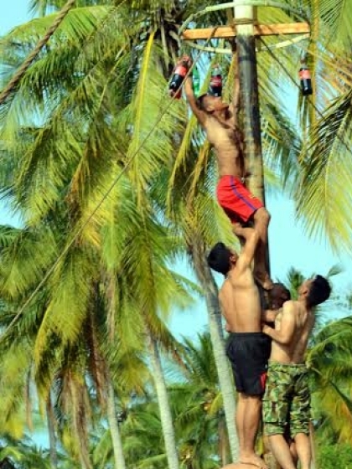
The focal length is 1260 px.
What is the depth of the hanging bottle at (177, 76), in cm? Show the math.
Edges: (184, 60), (171, 96)
Physical size ≈ 30.2 cm
Size in pixels = √((184 - 171)² + (96 - 60)²) = 38 px
Depth = focal length · physical size / size in pixels = 1260 · 30.2 / 38 = 1001.4 cm
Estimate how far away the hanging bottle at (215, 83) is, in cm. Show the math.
Edges: (217, 70), (213, 96)
Physical size ≈ 21.4 cm
Size in pixels = √((217 - 213)² + (96 - 70)²) = 26 px
Depth = focal length · physical size / size in pixels = 1260 · 21.4 / 26 = 1037.1 cm
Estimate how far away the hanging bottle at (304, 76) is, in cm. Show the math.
Edges: (303, 58), (307, 97)
Physical size ≈ 31.3 cm
Size in pixels = √((307 - 303)² + (97 - 58)²) = 39 px
Depth = focal length · physical size / size in pixels = 1260 · 31.3 / 39 = 1011.2 cm
